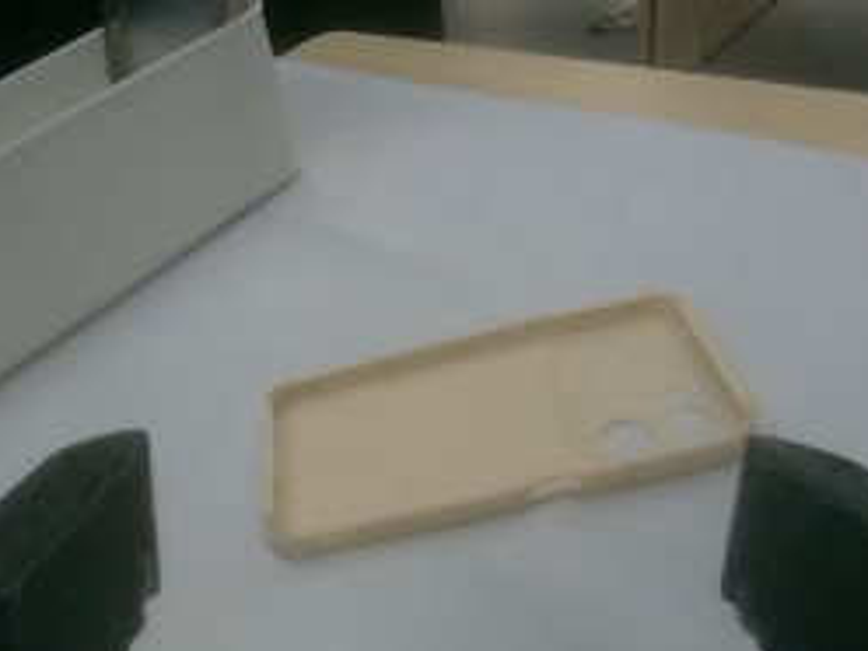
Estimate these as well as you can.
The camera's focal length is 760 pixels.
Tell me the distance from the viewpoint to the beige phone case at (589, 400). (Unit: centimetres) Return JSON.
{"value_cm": 28}
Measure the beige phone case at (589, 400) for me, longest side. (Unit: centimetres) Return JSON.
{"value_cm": 17}
